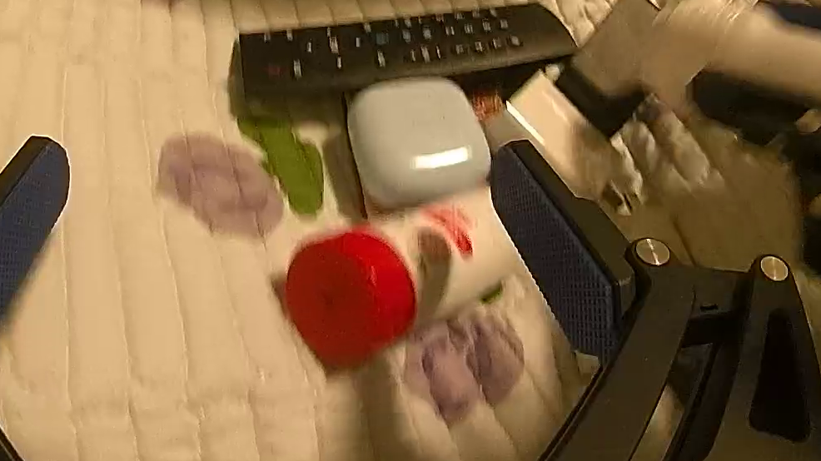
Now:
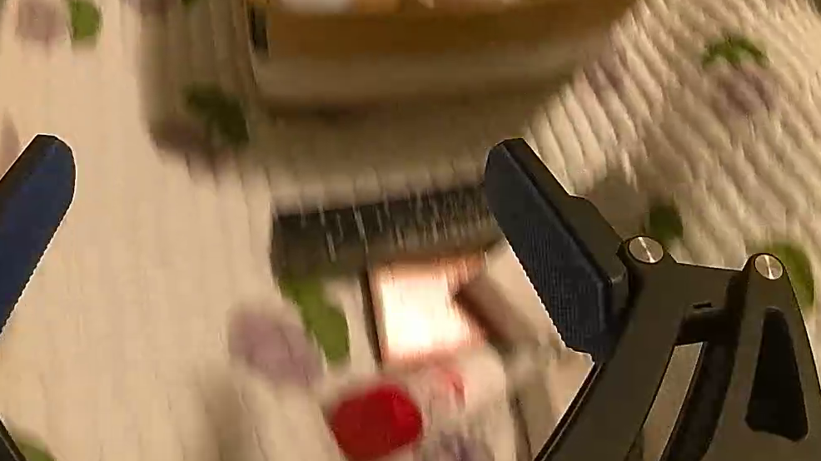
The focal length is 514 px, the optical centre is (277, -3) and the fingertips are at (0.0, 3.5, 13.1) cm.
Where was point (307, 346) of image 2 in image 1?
[265, 185]
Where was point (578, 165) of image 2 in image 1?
out of view
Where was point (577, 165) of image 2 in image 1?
out of view
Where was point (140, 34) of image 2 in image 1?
out of view
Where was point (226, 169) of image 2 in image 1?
out of view
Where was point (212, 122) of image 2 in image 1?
out of view
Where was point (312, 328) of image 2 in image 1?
[274, 167]
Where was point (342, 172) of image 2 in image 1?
out of view
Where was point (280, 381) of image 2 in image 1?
[221, 222]
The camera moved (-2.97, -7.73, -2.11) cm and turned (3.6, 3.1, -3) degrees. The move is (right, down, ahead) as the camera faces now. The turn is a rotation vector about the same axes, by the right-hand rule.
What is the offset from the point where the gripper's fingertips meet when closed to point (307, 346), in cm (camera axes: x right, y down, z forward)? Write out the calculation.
Same point in image 1: (265, 185)
Lens distortion: too large to triangulate
Depth ≈ 18.5 cm
Right of the camera ≈ 1.3 cm
Down from the camera ≈ 15.2 cm
From the fingertips = (right, down, depth) - fingertips = (1.3, 15.2, 18.5) - (0.0, 3.5, 13.1) = (1.3, 11.7, 5.4) cm
Between the fingers? no
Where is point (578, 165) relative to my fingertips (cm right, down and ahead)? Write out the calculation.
Same point in image 1: out of view, so can't triangulate
Depth ≈ 26.2 cm
Right of the camera ≈ 18.3 cm
Down from the camera ≈ 10.2 cm
From the fingertips = (right, down, depth) - fingertips = (18.3, 10.2, 26.2) - (0.0, 3.5, 13.1) = (18.3, 6.7, 13.1) cm
Between the fingers? no
